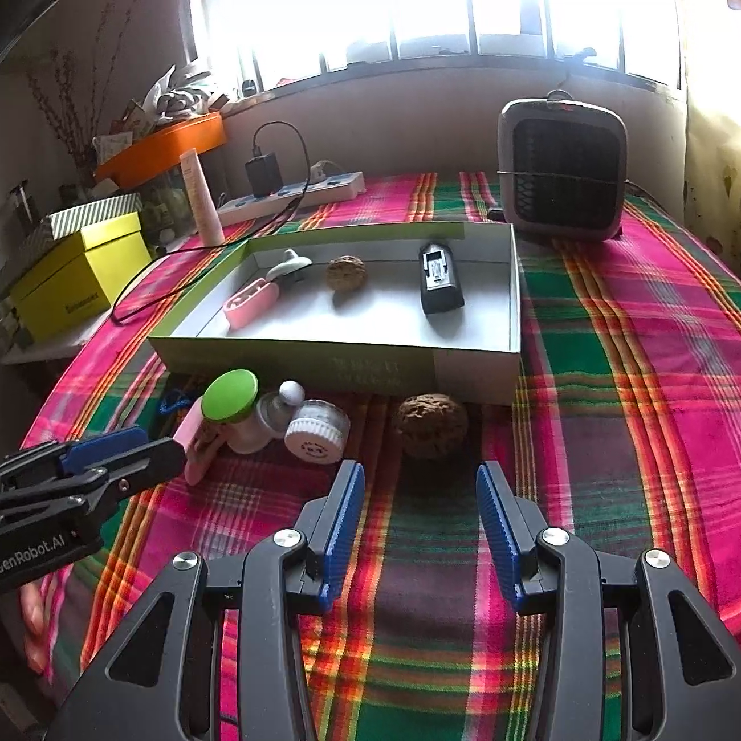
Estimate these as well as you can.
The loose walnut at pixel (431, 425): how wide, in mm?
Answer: Around 30 mm
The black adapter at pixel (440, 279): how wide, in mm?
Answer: Around 23 mm
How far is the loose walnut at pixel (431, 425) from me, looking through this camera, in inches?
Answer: Around 5.5 in
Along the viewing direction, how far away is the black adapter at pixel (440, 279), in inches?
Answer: Around 8.5 in
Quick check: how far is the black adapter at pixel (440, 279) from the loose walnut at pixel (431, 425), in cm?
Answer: Around 11.2 cm
